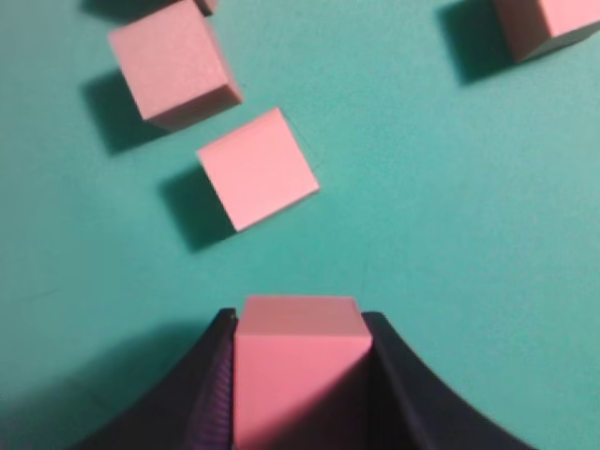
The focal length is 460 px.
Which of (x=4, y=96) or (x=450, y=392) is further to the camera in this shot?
(x=4, y=96)

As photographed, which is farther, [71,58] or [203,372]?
[71,58]

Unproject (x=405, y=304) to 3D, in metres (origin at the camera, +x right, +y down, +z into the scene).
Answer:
(0.040, 0.037, 0.177)

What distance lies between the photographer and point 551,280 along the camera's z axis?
176 millimetres

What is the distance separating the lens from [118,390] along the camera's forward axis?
0.181 meters

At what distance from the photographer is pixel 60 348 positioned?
182 millimetres

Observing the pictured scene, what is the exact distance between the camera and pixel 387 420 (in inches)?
3.59

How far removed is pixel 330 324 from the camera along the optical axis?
4.17 inches

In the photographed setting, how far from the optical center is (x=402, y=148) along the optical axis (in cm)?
17.7

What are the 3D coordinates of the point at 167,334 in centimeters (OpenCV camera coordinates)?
(-5.3, 4.9, 18.0)

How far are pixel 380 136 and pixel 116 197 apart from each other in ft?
0.345

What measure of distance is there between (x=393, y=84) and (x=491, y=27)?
42 mm

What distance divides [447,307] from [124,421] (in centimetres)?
13.4

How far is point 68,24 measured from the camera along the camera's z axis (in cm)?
18.3

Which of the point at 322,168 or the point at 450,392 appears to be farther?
the point at 322,168

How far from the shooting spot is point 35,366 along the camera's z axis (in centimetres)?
18.2

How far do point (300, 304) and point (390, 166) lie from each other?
78 millimetres

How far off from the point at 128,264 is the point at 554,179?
6.54 inches

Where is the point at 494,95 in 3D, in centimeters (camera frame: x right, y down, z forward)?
(7.3, -4.3, 17.5)

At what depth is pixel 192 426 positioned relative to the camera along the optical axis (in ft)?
0.238

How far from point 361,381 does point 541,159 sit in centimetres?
12.1
